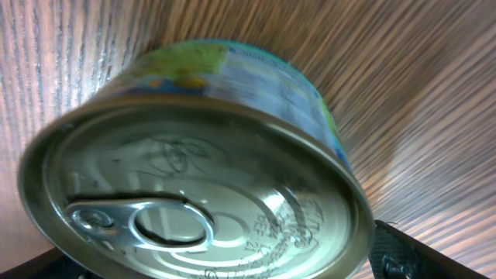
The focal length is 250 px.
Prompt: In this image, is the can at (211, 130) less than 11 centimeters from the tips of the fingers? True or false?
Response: True

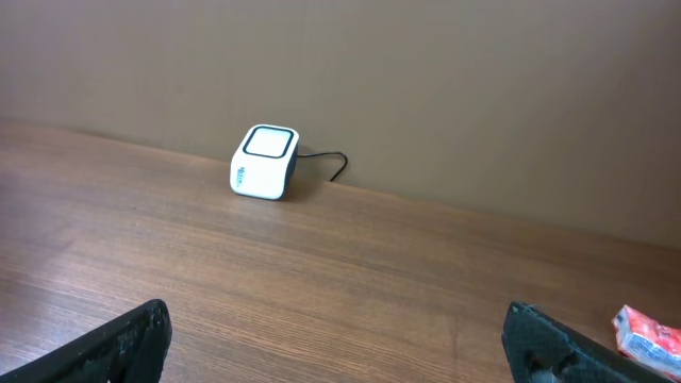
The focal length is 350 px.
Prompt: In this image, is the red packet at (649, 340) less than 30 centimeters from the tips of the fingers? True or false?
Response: False

